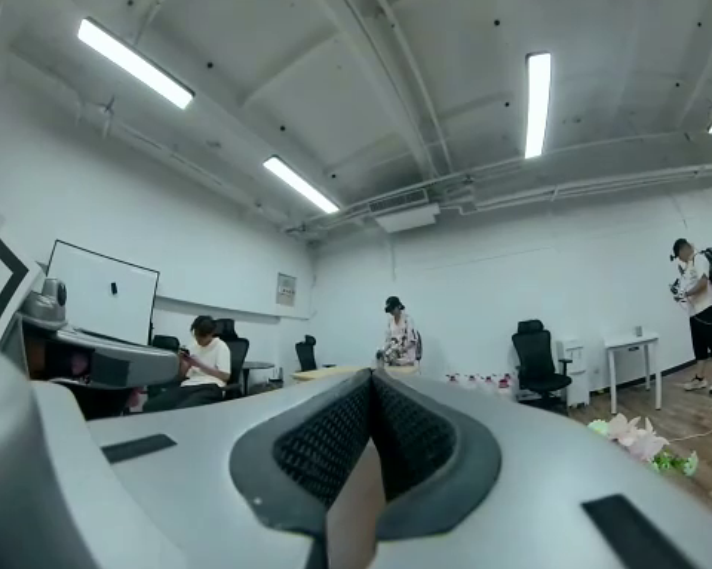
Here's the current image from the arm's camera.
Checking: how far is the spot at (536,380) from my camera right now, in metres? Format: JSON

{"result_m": 2.05}

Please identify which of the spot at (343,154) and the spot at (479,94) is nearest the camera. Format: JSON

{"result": "spot at (479,94)"}

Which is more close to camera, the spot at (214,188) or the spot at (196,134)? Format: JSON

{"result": "spot at (196,134)"}

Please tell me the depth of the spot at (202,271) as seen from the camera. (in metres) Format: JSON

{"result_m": 2.81}

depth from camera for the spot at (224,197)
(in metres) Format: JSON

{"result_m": 3.12}

